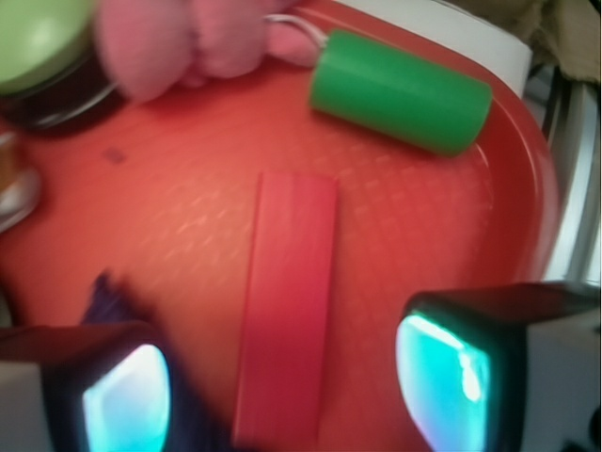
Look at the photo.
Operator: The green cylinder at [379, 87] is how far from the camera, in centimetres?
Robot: 11 cm
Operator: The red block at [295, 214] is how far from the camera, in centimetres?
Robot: 11 cm
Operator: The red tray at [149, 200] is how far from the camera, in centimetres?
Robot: 13 cm
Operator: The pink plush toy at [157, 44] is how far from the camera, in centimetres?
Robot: 10 cm
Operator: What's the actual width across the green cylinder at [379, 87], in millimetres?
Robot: 29 mm
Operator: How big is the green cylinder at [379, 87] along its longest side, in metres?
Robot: 0.06 m
